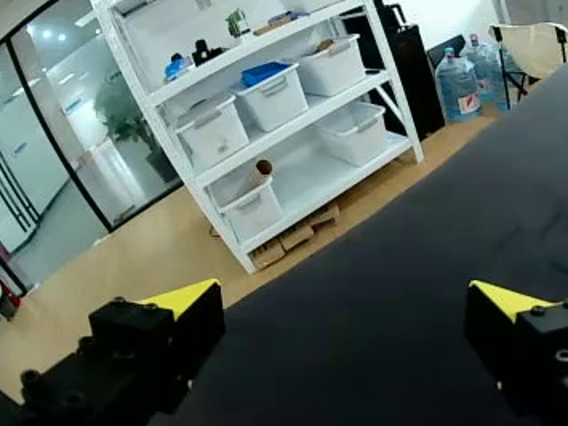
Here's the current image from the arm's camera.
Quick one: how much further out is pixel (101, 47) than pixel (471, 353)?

Approx. 200 cm.

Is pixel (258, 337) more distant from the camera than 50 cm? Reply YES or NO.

NO.

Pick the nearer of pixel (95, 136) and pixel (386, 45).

Pixel (386, 45).

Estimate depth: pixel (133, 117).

Approx. 264 cm.

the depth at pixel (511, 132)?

Approx. 45 cm.

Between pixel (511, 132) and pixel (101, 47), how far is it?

Approx. 289 cm.

